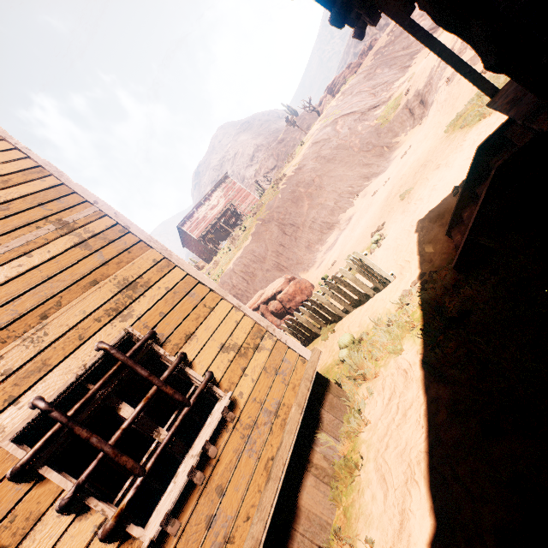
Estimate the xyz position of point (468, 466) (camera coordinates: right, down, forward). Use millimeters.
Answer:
(1686, 1663, 2371)

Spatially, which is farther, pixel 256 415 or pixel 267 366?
pixel 267 366

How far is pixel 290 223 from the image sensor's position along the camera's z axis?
1903 centimetres

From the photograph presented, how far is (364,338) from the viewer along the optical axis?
535 cm

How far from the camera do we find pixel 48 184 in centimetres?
398

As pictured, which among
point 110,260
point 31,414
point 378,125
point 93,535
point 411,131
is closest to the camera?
point 93,535

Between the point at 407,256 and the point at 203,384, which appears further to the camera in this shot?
the point at 407,256

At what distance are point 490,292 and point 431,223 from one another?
129 inches

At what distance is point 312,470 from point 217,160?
7817 cm

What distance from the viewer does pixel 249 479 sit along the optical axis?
9.76ft

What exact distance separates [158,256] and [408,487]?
4.13 meters

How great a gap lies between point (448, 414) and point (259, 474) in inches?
83.9

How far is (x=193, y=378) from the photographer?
333 centimetres

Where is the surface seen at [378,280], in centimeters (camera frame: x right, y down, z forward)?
(234, 14, 612)

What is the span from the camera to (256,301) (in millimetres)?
13461

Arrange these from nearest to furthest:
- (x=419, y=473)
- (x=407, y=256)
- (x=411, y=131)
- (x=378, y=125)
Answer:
(x=419, y=473) < (x=407, y=256) < (x=411, y=131) < (x=378, y=125)

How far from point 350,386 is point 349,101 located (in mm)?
26240

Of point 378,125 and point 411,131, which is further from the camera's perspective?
point 378,125

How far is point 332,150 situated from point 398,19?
17.0 meters

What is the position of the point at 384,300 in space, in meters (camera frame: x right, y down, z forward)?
(2.33, 0.57, 5.81)

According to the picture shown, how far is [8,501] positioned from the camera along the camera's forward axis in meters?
2.13

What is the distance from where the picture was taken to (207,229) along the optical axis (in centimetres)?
3344

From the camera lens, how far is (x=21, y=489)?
2193 mm
